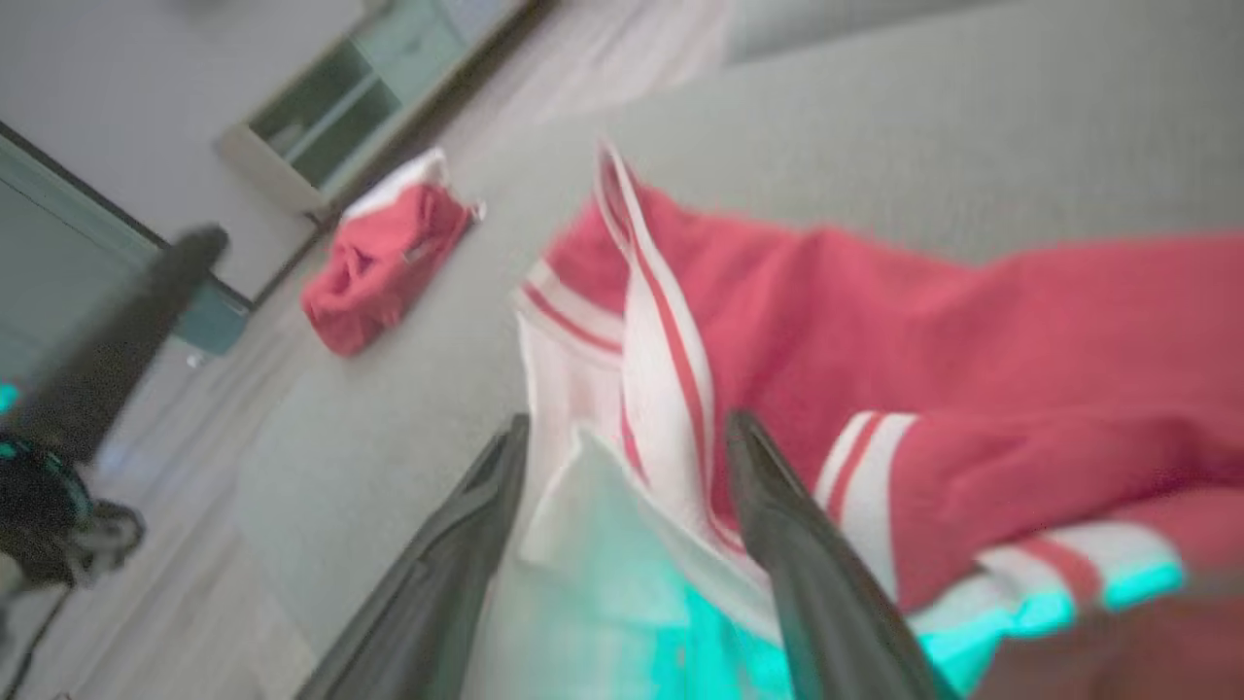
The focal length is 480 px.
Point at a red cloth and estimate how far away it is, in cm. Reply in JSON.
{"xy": [395, 244], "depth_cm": 37.5}
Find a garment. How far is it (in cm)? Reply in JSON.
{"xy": [935, 351], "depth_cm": 11.9}
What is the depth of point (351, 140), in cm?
195.3
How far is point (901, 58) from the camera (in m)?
0.252
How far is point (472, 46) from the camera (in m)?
2.161
